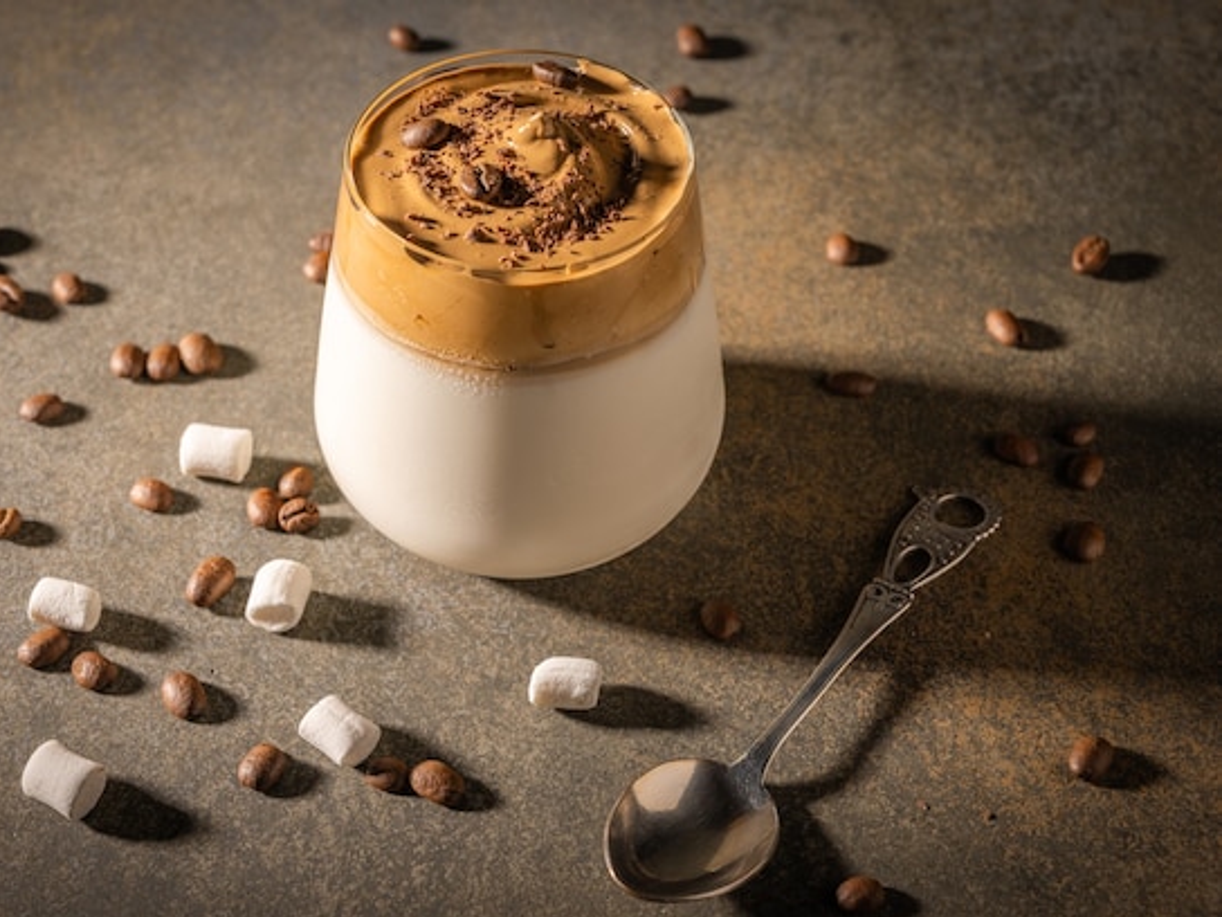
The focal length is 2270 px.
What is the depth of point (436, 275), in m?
0.42
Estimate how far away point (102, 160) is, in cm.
59.2
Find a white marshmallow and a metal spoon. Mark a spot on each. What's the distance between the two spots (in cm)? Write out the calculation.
White marshmallow: pixel (64, 781), depth ≈ 45.4 cm
Metal spoon: pixel (733, 801), depth ≈ 45.2 cm
Gap in the image plane ≈ 13.4 cm
Depth gap = 45.4 - 45.2 = 0.2 cm
Straight-line distance = √(gap in the image plane² + depth gap²) = √(13.4² + 0.2²) = 13.4 cm
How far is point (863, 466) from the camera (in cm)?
51.7
